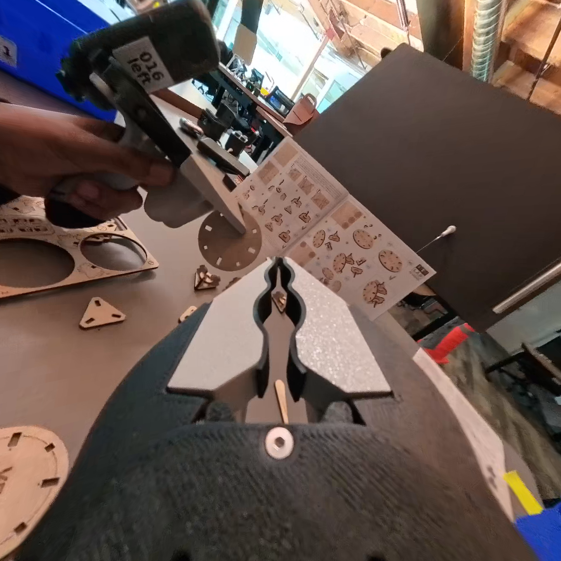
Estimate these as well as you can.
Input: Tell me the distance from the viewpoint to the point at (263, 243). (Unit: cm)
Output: 43.5 centimetres.
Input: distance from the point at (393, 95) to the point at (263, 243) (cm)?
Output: 35.3 centimetres.
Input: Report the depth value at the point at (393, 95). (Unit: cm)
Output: 42.2 centimetres.
